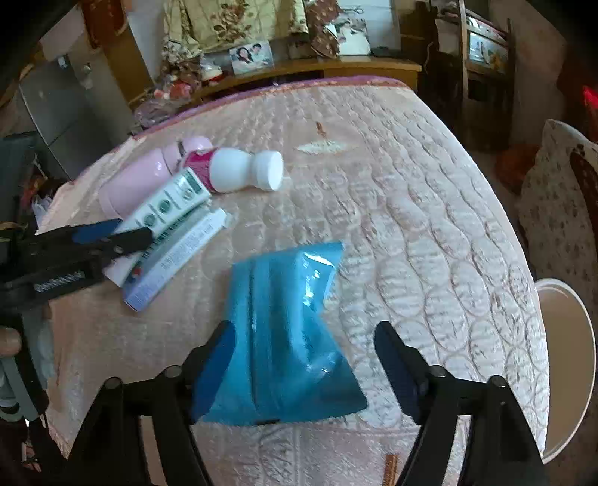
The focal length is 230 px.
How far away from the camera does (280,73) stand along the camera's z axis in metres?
0.943

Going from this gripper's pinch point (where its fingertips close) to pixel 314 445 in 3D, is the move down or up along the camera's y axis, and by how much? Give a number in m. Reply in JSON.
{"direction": "down", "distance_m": 0.067}

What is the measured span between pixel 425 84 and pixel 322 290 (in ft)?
5.371

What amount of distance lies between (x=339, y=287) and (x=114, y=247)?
0.162m

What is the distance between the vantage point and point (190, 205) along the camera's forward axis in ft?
0.589

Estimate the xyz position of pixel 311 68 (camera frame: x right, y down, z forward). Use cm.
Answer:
(6.0, -105.7, 90.8)

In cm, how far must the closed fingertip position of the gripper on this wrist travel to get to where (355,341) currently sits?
3.4

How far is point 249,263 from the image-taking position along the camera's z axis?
0.147 m

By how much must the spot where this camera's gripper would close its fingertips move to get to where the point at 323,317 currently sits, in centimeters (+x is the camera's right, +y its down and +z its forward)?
(1.3, -0.3, 1.5)

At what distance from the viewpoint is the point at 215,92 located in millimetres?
1032

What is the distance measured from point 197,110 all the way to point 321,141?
51.1 centimetres

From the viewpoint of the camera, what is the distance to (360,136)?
256 millimetres

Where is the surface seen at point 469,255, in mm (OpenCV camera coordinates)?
(132, -7, 145)

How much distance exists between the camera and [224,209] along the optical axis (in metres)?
0.220

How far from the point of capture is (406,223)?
17.2 centimetres

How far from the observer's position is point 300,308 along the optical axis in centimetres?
12.0

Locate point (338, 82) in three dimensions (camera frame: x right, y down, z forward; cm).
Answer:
(9.0, -43.8, 42.1)

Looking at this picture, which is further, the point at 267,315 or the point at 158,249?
the point at 158,249

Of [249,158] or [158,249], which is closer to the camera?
[158,249]

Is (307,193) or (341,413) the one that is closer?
(341,413)

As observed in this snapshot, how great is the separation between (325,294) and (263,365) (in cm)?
5.7

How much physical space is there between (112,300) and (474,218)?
0.372 m

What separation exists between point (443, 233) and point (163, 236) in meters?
0.236

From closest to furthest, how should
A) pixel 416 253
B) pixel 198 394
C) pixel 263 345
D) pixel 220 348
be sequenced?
1. pixel 198 394
2. pixel 220 348
3. pixel 263 345
4. pixel 416 253

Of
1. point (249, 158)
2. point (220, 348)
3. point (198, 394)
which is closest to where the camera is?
point (198, 394)

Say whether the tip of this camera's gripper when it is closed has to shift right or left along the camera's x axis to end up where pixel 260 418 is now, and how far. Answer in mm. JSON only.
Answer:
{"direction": "left", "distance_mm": 21}

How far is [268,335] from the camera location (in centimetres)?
11.5
